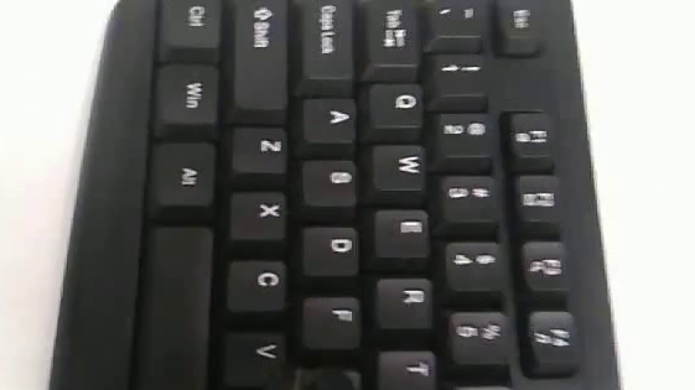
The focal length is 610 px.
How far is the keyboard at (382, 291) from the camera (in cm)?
16.0
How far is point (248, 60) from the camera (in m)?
0.172
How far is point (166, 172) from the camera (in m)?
0.162
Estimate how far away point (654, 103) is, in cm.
20.0
